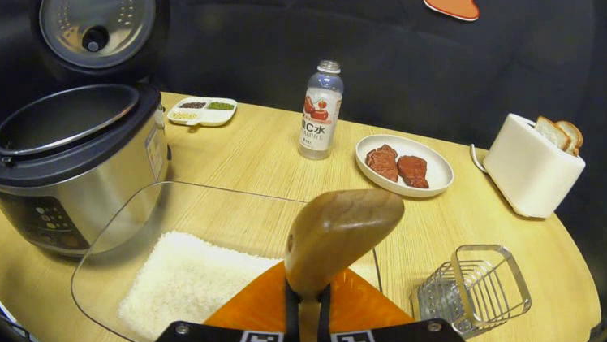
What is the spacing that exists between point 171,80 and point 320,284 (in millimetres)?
826

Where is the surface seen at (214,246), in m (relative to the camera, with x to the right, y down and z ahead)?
(-0.098, 0.097, 0.268)

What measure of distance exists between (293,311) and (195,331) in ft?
0.137

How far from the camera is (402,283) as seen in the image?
0.262 metres

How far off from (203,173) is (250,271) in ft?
0.742

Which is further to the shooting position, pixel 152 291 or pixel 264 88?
pixel 264 88

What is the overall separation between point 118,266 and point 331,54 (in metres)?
0.657

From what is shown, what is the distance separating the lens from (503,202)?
0.407m

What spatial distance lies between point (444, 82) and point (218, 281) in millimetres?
692

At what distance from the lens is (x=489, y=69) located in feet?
1.716

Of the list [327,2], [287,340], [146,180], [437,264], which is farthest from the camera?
[327,2]

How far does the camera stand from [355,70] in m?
0.612

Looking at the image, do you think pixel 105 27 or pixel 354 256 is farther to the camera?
pixel 105 27

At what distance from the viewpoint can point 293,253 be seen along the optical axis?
99mm

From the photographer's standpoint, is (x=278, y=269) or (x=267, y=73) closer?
(x=278, y=269)

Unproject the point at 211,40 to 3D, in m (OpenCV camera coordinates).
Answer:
(-0.263, -0.410, 0.614)

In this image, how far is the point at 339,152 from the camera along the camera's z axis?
20.34 inches

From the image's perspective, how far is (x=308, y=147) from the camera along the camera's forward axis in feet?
1.534

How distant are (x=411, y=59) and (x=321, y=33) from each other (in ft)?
0.788

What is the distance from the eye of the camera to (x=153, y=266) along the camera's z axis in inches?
8.75

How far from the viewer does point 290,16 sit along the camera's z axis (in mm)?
550

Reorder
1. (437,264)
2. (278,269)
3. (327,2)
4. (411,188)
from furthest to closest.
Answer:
(327,2) → (411,188) → (437,264) → (278,269)

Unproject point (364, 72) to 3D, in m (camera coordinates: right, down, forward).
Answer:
(0.158, -0.283, 0.611)
